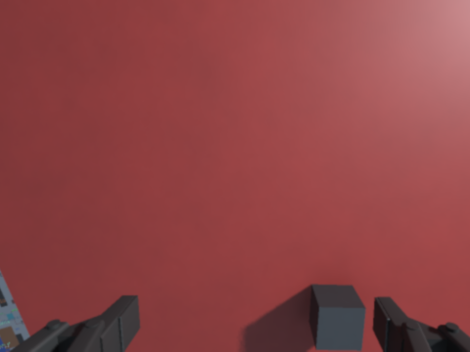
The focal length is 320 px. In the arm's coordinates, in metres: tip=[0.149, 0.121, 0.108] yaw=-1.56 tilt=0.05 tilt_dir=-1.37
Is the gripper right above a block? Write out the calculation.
Block: pixel (337, 318)
Where the gripper would land: (257, 220)
Gap right in the picture ≈ 0.068 m
Gap up in the picture ≈ -0.075 m
Picture right, in the arm's axes = (cos(yaw), sin(yaw)) = (cos(-1.56), sin(-1.56)) = (0.011, -1.000)
Picture up, in the arm's axes = (-sin(yaw), cos(yaw)) = (1.000, 0.011)
Move = gap right × picture right + gap up × picture up = 0.068 × (0.011, -1.000) + (-0.075) × (1.000, 0.011) = (-0.074, -0.069) m
Goal = tip + move = (0.149, 0.121) + (-0.074, -0.069) = (0.075, 0.052) m
Distance to move = √((-0.074)² + (-0.069)²) = 0.101 m
Lined up (within 0.02 m)? 0.101 ≥ 0.02, so no
